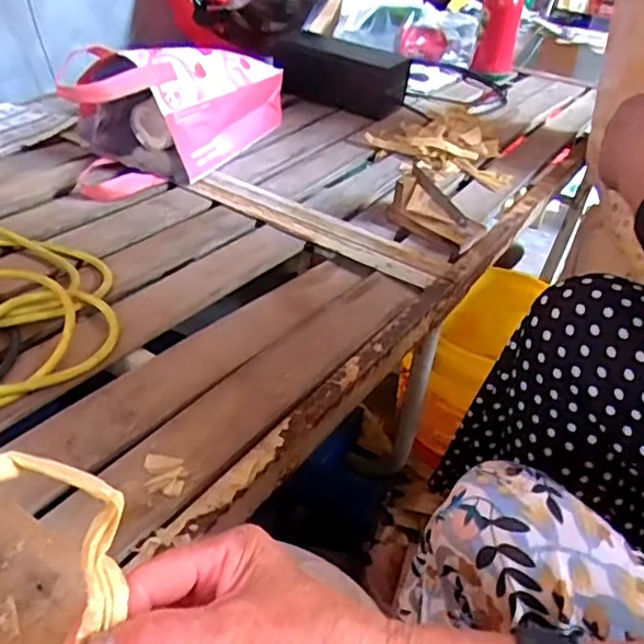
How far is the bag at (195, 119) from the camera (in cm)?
86.9
